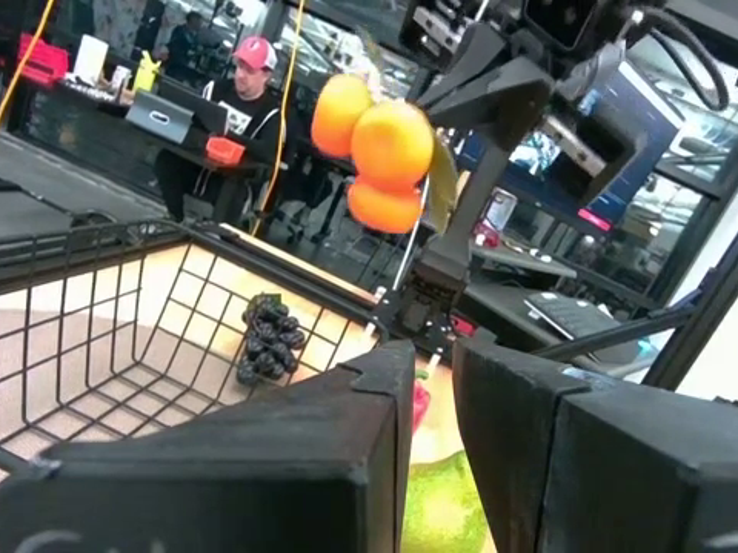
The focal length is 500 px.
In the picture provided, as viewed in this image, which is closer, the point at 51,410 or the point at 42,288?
the point at 51,410

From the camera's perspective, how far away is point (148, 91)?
1.476 metres

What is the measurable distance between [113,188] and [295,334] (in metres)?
2.659

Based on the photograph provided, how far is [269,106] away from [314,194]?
48.37 inches

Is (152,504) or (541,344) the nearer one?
(152,504)

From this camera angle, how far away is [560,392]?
61 mm

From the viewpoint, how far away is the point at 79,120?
2.798 m

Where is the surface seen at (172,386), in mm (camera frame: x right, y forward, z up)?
(-163, 416, -91)

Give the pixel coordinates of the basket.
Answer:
(119, 341)

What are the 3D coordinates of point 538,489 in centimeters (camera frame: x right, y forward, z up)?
(2.2, 6.2, -2.7)

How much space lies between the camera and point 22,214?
2.008m

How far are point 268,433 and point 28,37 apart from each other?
2.002 meters

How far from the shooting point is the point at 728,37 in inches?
81.68

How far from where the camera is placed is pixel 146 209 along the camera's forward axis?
2.635 metres

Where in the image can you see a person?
(249, 77)

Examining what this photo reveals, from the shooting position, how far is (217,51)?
2.838m

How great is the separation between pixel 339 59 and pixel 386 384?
3105 millimetres

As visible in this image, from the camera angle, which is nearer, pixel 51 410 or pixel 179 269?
pixel 51 410

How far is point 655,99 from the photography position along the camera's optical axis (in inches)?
37.35
